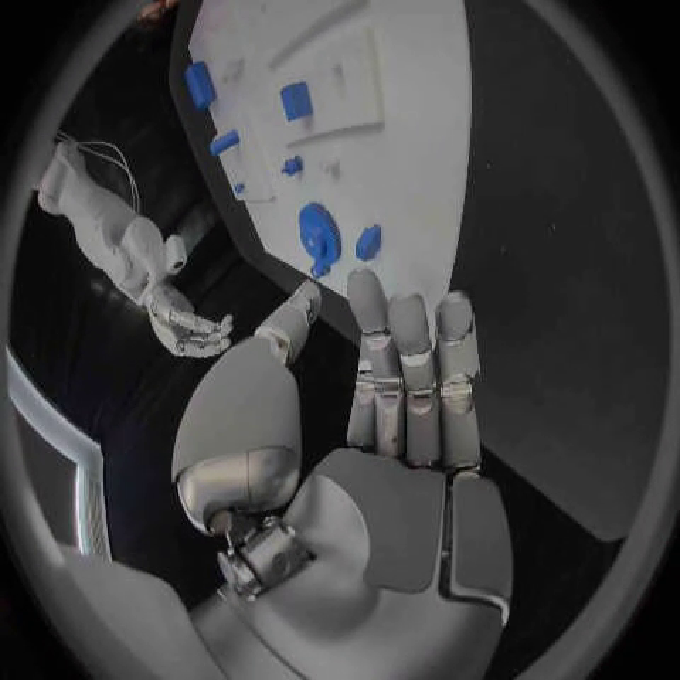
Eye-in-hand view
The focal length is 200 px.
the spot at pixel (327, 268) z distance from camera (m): 0.24
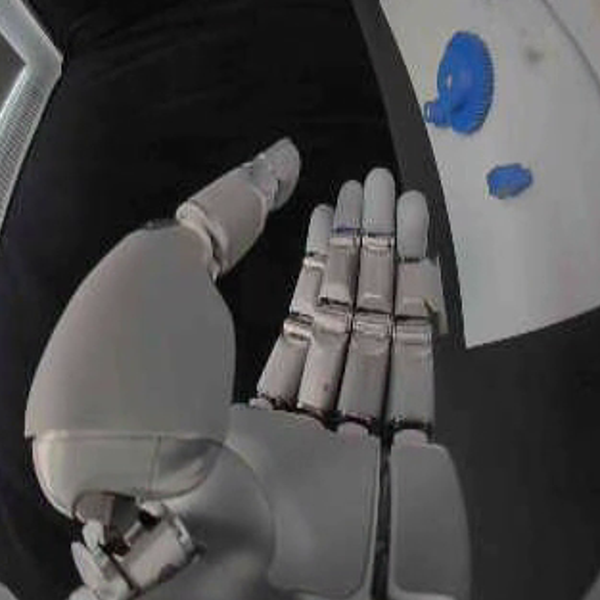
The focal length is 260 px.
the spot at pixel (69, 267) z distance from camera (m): 0.69
